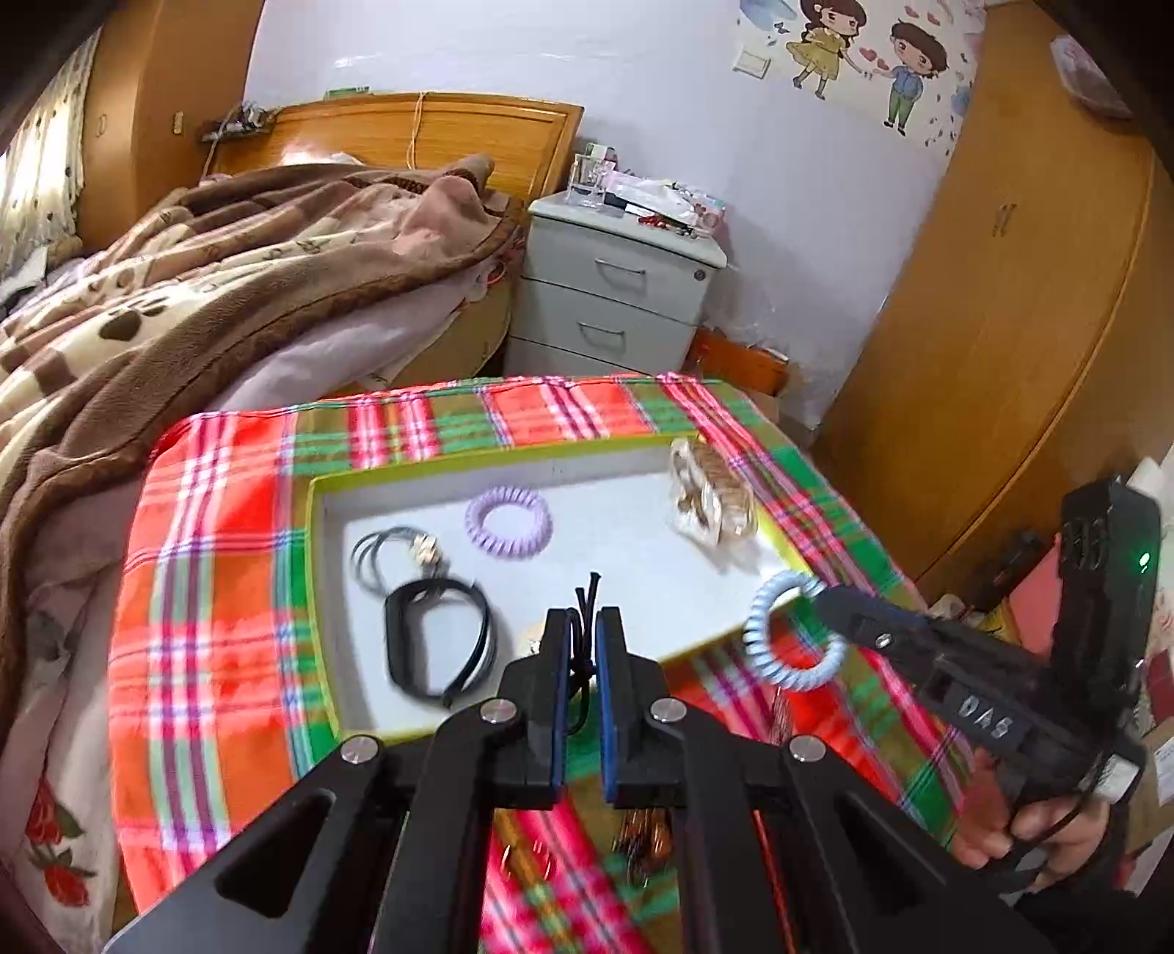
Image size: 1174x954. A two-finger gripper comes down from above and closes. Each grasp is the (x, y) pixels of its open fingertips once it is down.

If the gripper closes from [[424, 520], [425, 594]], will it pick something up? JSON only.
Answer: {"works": false, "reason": "blocked"}

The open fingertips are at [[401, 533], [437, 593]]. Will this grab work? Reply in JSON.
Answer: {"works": false, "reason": "blocked"}

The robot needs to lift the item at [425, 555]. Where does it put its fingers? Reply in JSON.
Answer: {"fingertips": [[395, 569], [454, 548]]}

